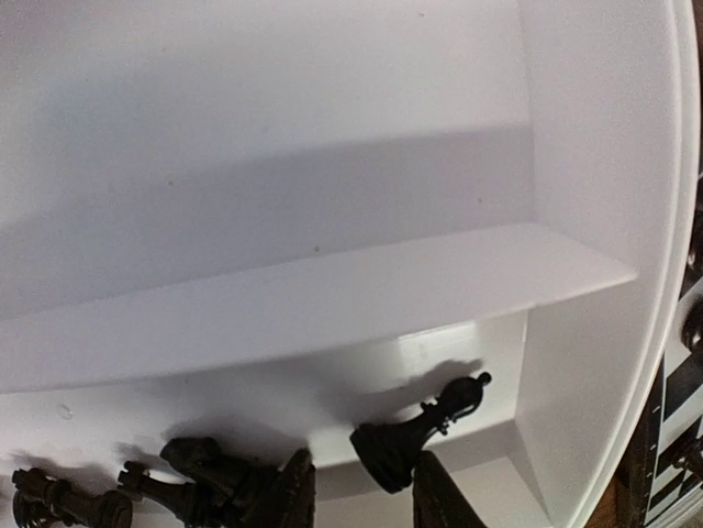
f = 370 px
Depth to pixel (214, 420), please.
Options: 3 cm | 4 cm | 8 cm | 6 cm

8 cm

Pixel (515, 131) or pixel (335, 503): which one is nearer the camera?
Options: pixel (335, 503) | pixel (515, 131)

pixel (515, 131)

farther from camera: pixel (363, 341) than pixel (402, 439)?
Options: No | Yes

No

